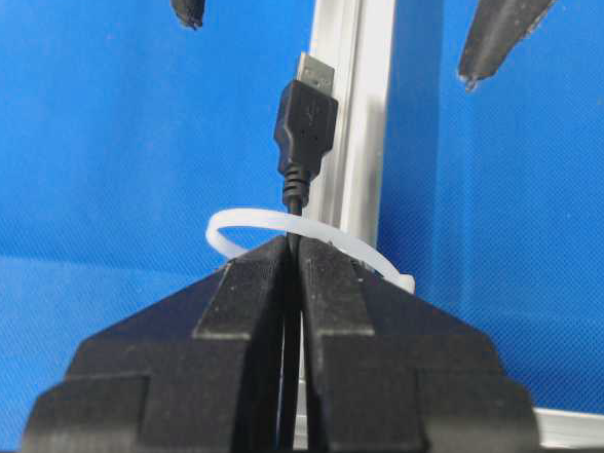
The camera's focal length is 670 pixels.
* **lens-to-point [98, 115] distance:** 10.4 inches
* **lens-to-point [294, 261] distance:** 5.6 inches
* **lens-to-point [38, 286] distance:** 9.5 inches
